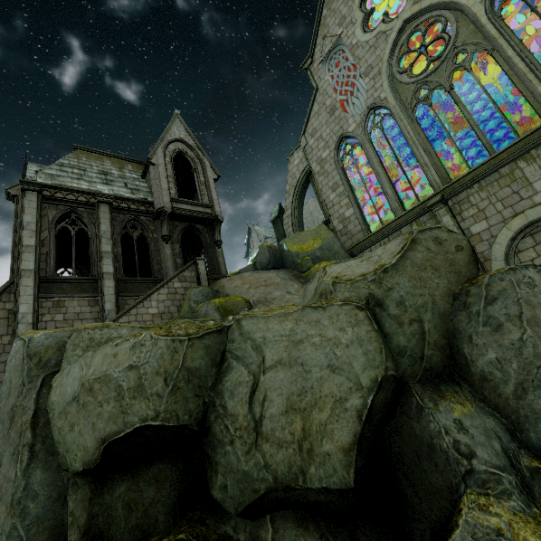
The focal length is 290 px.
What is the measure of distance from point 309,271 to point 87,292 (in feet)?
37.9

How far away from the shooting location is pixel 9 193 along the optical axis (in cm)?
1471

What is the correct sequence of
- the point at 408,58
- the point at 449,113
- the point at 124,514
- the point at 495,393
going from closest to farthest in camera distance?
the point at 495,393
the point at 124,514
the point at 408,58
the point at 449,113

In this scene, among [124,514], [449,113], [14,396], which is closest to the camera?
[124,514]

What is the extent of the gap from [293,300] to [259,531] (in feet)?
29.5

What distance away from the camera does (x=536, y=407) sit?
2.73m

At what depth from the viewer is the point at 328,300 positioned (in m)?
3.61

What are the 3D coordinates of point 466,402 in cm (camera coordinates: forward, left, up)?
(306, -206, -139)

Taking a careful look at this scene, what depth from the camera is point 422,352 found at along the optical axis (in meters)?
3.37

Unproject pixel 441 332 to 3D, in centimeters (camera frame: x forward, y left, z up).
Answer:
(344, -201, -74)

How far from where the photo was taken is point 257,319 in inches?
136

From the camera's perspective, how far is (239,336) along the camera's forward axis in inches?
133

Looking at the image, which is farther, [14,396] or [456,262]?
[14,396]

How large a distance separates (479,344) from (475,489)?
52.9 inches

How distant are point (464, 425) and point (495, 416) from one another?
0.35m

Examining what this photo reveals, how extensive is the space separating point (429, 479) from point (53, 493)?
5.11 meters

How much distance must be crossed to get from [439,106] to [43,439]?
37433 mm

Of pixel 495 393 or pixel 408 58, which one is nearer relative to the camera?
pixel 495 393

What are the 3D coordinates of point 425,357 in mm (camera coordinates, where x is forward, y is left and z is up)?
(3348, -1785, -1012)

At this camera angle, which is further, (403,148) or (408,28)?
(403,148)

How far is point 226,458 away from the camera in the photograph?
293 cm

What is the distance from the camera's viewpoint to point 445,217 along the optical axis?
1310 cm

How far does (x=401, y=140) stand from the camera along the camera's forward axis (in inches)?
984
